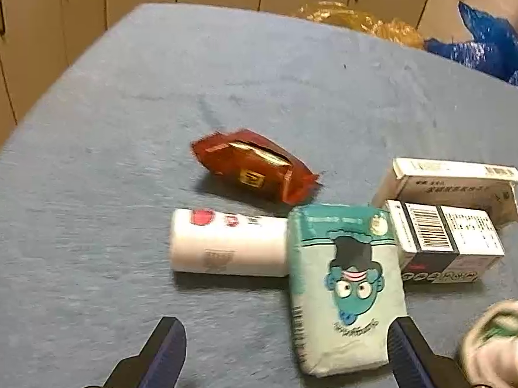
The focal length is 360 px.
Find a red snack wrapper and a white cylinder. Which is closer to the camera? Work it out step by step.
Red snack wrapper: at (255, 167), depth ≈ 19.9 cm
White cylinder: at (226, 243), depth ≈ 16.0 cm
Compare the depths: 16.0 < 19.9
Closer: white cylinder
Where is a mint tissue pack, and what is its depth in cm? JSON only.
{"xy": [343, 287], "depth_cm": 15.1}
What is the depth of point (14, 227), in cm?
16.7
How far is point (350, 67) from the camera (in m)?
0.38
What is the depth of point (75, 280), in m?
0.16
